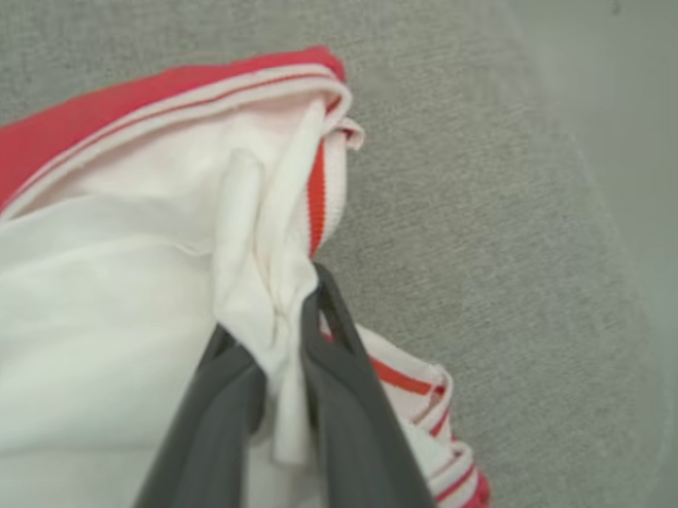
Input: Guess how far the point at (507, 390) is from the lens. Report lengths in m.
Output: 0.198 m
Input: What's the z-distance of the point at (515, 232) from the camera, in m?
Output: 0.212 m
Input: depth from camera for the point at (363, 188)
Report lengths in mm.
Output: 196 mm
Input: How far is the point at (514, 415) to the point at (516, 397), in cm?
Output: 0.7 cm
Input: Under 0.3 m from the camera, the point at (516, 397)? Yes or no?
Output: yes
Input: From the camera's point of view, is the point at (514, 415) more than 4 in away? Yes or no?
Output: yes
